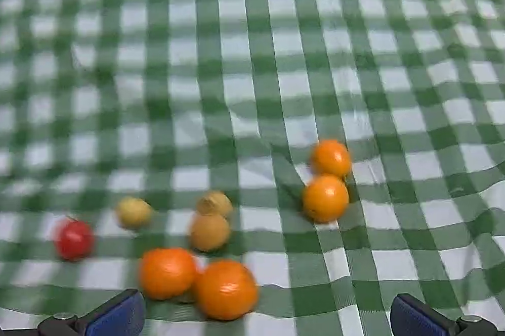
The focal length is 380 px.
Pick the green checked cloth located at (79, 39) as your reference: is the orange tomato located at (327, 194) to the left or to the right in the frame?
right
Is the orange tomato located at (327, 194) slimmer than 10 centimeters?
yes
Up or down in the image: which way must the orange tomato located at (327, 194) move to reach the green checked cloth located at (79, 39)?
up
